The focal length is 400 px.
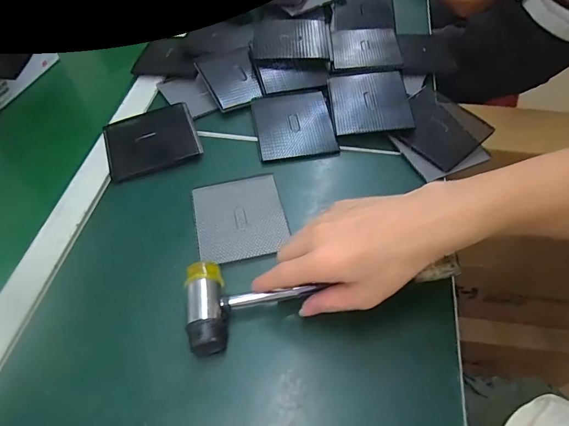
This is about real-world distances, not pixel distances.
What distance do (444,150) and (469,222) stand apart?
0.632 ft

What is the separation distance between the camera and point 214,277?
1.239ft

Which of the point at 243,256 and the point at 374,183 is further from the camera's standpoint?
the point at 374,183

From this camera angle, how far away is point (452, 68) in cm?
103.1

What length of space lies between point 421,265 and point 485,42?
875 millimetres

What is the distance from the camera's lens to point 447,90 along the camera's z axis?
3.557 feet

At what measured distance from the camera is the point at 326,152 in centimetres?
49.7

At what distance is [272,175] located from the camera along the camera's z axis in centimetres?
48.0

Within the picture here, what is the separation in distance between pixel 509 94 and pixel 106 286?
1061 mm

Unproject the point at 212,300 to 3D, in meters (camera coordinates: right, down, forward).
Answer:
(-0.065, 0.079, 0.360)

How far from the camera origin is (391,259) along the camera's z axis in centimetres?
29.7

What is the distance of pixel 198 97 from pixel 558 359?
97.3cm

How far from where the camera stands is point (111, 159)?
495 mm

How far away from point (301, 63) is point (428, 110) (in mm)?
189

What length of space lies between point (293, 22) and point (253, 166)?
0.271 metres

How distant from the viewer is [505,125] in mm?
967

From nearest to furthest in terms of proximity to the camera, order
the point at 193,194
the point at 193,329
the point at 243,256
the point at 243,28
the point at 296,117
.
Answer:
the point at 193,329
the point at 243,256
the point at 193,194
the point at 296,117
the point at 243,28

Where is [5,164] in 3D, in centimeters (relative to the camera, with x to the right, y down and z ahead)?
(-46.8, -8.2, 66.8)

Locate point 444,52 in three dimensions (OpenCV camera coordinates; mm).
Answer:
(405, -405, 1007)

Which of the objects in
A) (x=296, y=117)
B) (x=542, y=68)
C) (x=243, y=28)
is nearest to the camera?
(x=296, y=117)

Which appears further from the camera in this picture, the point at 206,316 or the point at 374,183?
the point at 374,183

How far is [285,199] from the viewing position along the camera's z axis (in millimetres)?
466
